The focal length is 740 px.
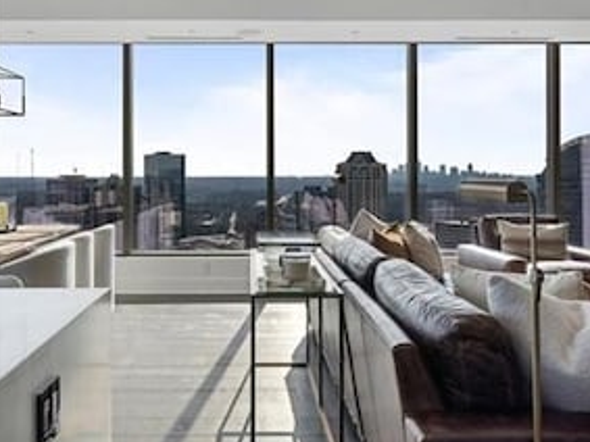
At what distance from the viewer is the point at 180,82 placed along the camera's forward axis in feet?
25.5

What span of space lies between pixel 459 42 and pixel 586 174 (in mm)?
1939

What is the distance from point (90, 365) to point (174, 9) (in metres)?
5.13

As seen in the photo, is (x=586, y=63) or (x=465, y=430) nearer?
(x=465, y=430)

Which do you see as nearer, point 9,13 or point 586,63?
point 9,13

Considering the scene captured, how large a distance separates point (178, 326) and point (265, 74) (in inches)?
117

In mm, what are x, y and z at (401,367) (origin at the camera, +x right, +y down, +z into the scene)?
(293, 408, 2078)

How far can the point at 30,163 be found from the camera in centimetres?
770

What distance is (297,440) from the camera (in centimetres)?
348

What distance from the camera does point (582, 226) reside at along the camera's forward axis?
7989 millimetres

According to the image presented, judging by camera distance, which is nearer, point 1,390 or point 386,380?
point 1,390

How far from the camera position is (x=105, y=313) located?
79.1 inches

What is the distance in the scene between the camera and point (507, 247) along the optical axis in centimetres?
679

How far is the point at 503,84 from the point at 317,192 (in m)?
2.25

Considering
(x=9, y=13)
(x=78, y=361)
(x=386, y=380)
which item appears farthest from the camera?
(x=9, y=13)

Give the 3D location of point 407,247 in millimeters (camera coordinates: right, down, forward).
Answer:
(681, 157, 4538)

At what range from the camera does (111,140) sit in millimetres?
7724

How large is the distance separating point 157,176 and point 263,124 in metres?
1.27

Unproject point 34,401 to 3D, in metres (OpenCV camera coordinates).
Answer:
(-0.48, 0.33, 1.33)

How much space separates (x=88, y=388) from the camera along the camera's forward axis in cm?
183

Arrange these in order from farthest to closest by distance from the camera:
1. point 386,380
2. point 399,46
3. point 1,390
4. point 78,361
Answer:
1. point 399,46
2. point 386,380
3. point 78,361
4. point 1,390

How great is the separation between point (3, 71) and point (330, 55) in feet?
11.3

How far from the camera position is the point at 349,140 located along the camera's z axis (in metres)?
7.82
